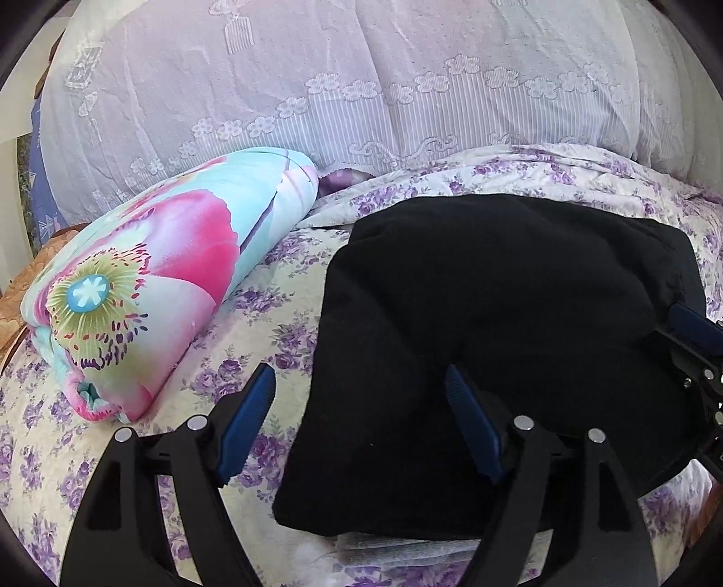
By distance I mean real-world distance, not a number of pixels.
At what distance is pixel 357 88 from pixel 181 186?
287 millimetres

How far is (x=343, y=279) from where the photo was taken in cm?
14.7

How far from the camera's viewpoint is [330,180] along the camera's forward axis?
44.1 cm

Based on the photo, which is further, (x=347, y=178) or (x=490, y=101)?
(x=347, y=178)

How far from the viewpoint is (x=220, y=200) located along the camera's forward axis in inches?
9.29

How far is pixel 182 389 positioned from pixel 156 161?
1.718ft

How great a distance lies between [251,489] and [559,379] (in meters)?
0.165

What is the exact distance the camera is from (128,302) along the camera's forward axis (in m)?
0.134

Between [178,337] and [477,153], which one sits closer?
[178,337]

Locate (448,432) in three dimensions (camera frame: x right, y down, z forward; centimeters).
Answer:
(3.8, 5.7, 10.4)

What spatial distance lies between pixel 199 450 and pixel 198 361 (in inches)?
6.09

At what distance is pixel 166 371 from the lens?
161 millimetres

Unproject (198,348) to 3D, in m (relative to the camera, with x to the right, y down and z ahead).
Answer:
(-0.133, 0.043, 0.200)

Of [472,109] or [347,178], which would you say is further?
[347,178]

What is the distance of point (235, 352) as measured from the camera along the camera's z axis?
20.4 cm

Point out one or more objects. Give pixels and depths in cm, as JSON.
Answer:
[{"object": "black pants", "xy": [497, 316], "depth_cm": 12.3}, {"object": "floral bedspread", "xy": [280, 289], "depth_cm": 27.3}, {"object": "rolled flowered quilt", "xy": [158, 280], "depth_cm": 15.7}]

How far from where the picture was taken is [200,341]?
208mm

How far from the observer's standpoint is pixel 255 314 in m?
0.245
